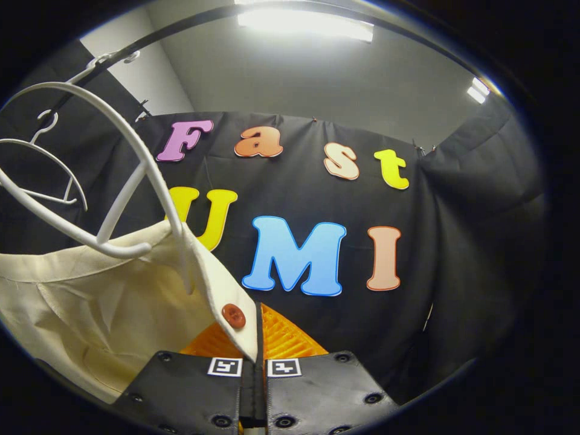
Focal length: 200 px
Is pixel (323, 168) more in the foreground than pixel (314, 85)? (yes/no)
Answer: yes
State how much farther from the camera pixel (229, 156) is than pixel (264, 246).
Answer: 6.0 in
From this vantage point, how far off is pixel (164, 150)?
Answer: 31.0 in
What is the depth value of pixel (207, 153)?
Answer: 31.9 in
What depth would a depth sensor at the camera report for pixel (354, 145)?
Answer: 35.8 in
